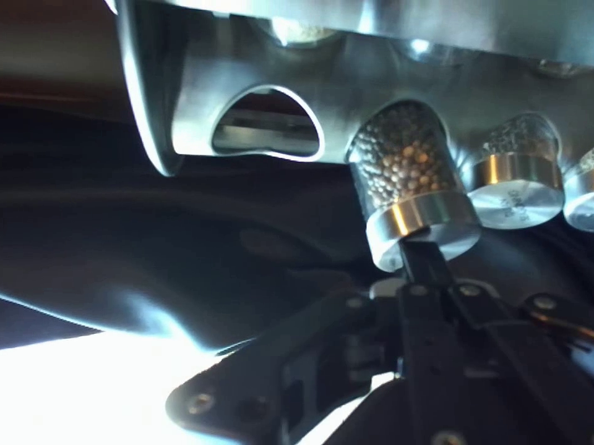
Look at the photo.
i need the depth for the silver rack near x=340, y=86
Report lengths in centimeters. 16.7 centimeters
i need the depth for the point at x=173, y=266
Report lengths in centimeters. 34.4 centimeters
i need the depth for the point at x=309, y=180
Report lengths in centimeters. 39.2 centimeters
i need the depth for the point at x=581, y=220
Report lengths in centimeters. 19.8 centimeters
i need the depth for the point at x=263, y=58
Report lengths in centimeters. 16.1 centimeters
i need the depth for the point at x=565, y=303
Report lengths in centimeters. 11.5 centimeters
